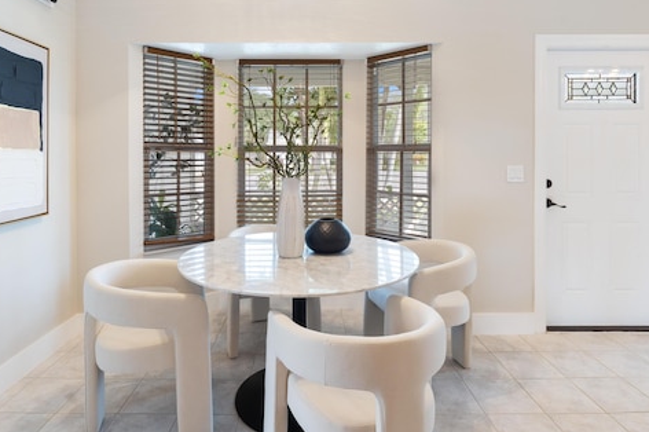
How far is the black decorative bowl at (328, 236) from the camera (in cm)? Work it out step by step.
Edges: (304, 236), (351, 236)
True size ≈ 24.5 cm
Size in the image = 351 - 304 = 47 px
Focal length ≈ 390 px
Distance = focal length * true size / size in the image = 390 * 24.5 / 47 = 203.3 cm
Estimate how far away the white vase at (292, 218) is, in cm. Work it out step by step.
Edges: (290, 177), (290, 258)
True size ≈ 40.4 cm
Size in the image = 258 - 177 = 81 px
Distance = focal length * true size / size in the image = 390 * 40.4 / 81 = 194.5 cm
